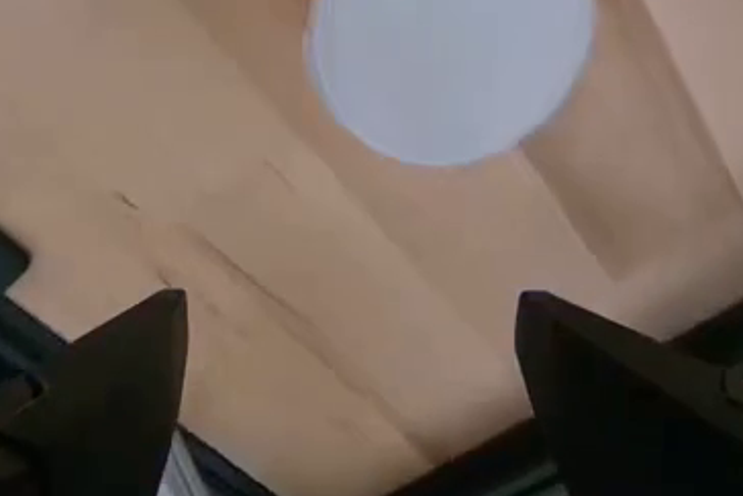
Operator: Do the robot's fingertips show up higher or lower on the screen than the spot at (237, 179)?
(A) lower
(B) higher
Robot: A
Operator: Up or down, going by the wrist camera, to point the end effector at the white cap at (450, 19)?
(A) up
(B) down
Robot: A
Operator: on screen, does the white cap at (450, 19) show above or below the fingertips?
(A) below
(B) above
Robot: B
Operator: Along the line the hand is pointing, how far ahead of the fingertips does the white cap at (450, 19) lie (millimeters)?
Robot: 14 mm.
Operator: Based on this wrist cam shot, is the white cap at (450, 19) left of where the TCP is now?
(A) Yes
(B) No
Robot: B
